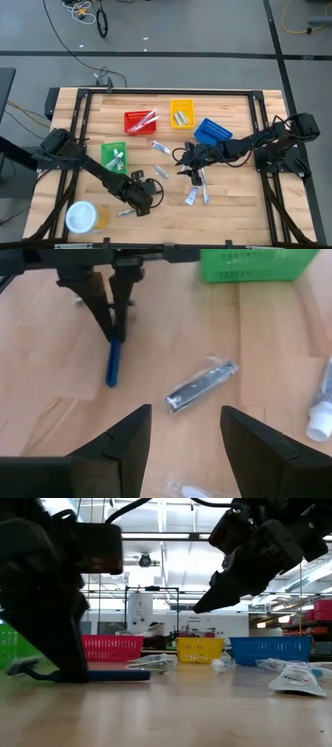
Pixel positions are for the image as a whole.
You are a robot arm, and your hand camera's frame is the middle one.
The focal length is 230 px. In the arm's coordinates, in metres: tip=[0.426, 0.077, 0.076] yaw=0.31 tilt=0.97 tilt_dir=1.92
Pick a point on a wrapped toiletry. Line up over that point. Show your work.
Wrapped toiletry: pixel (201, 385)
Going straight down, the gripper lands at: (190, 459)
Error right in the image ~ 0.014 m
Error up in the image ~ 0.063 m
Image right, in the arm's axes = (cos(yaw), sin(yaw)) = (cos(0.31), sin(0.31)) = (0.952, 0.305)
Image up, in the arm's axes = (-sin(yaw), cos(yaw)) = (-0.305, 0.952)
Move = error right * image right + error up * image up = 0.014 * (0.952, 0.305) + 0.063 * (-0.305, 0.952) = (-0.006, 0.064) m
Target = tip + move = (0.426, 0.077) + (-0.006, 0.064) = (0.420, 0.141) m
Length of the move = sqrt((-0.006)**2 + 0.064**2) = 0.064 m
Lined up to begin with (within 0.02 m)? 0.064 >= 0.02, so no
